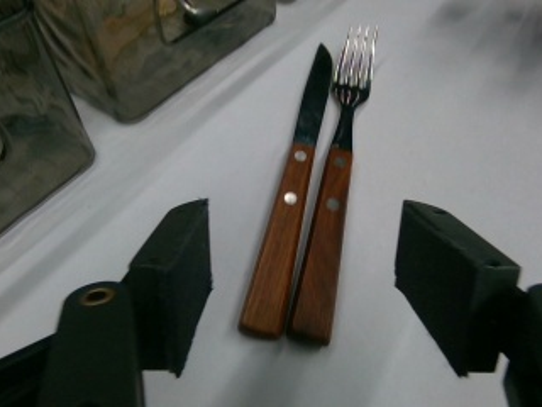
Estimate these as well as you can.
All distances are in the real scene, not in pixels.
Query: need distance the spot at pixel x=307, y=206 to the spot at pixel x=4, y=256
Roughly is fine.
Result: Approximately 13cm.
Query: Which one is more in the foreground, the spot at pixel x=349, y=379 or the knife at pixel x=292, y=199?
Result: The spot at pixel x=349, y=379.
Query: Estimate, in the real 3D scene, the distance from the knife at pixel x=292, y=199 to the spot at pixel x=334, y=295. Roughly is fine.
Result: Approximately 5cm.
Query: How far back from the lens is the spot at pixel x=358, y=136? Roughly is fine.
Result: Approximately 21cm.
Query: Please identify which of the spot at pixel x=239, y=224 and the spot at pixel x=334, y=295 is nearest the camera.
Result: The spot at pixel x=334, y=295.
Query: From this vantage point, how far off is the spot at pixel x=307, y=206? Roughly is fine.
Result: Approximately 17cm.
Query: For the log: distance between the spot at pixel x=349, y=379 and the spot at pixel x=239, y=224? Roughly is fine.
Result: Approximately 8cm.
